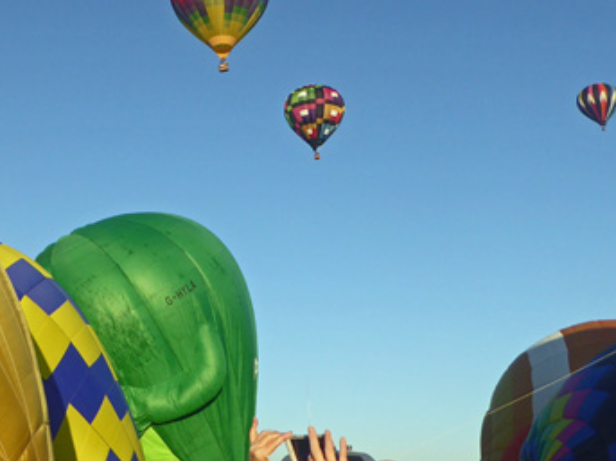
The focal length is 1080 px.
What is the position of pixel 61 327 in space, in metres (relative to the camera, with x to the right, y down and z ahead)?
(-3.15, 1.25, 13.65)

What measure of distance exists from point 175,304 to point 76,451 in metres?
5.21

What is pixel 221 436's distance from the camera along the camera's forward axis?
1823 centimetres

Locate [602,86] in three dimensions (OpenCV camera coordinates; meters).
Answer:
(8.45, -4.16, 31.90)

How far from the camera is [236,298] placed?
63.0 feet

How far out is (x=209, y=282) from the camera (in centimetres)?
1842

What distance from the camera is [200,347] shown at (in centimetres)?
1780

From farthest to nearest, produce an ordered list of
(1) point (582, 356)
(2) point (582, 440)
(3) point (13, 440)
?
(1) point (582, 356) → (2) point (582, 440) → (3) point (13, 440)

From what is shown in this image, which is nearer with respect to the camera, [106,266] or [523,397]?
[106,266]

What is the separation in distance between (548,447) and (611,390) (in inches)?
50.8

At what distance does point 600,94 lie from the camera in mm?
31662

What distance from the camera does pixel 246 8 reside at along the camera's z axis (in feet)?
83.1

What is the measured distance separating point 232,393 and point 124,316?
2.58 m

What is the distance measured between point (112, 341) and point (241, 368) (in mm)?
2803

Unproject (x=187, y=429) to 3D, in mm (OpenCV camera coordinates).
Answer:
(-1970, 3253, 17669)

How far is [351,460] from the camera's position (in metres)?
12.7

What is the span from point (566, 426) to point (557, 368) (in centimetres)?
685

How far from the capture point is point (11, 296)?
10.2 meters

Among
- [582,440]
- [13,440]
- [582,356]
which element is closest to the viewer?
[13,440]

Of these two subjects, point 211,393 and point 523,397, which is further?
point 523,397

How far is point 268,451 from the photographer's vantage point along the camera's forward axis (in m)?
3.53

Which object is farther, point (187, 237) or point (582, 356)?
point (582, 356)

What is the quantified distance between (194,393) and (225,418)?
99 centimetres
